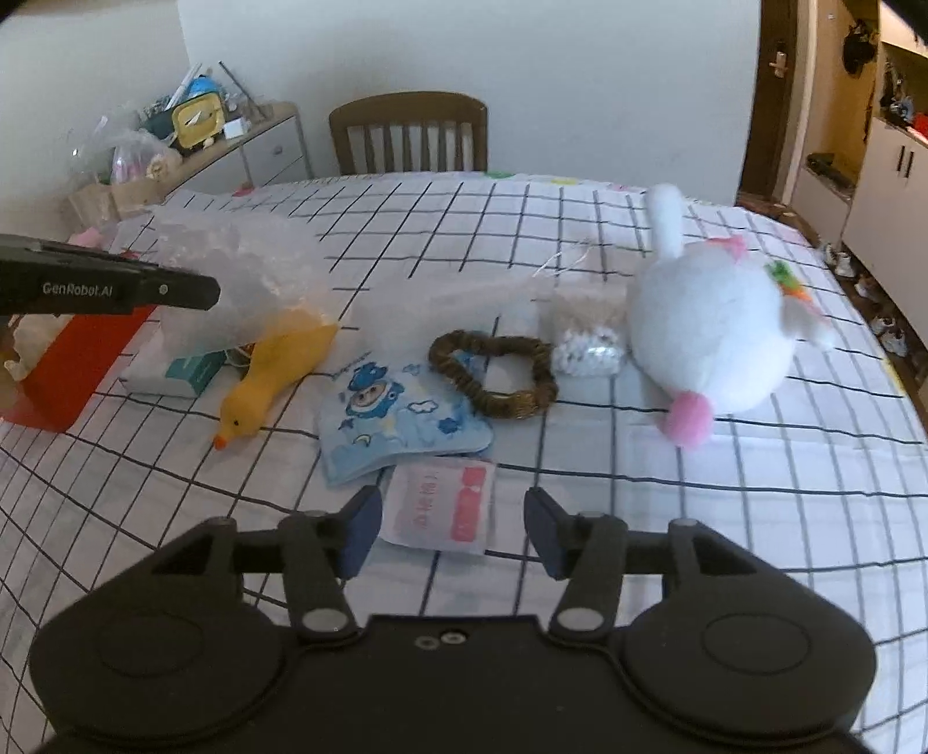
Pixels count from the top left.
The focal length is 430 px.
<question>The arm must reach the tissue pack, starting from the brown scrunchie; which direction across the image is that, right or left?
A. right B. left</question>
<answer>B</answer>
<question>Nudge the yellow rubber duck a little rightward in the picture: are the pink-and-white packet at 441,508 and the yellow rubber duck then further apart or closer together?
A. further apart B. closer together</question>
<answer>B</answer>
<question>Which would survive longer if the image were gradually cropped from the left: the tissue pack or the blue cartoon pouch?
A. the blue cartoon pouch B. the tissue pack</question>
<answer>A</answer>
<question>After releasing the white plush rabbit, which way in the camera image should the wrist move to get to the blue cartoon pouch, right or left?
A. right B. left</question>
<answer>B</answer>
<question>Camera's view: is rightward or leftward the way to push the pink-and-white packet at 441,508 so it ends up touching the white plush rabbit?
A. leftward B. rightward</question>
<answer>B</answer>
